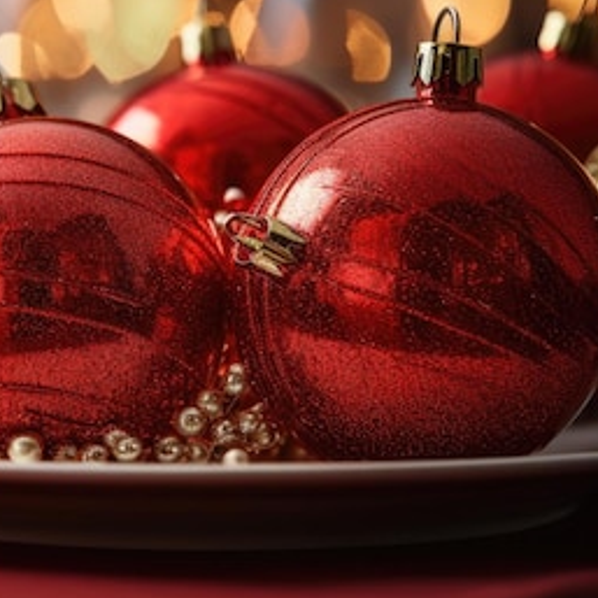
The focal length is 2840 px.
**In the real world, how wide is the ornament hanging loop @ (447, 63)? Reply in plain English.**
Close to 1.4 centimeters.

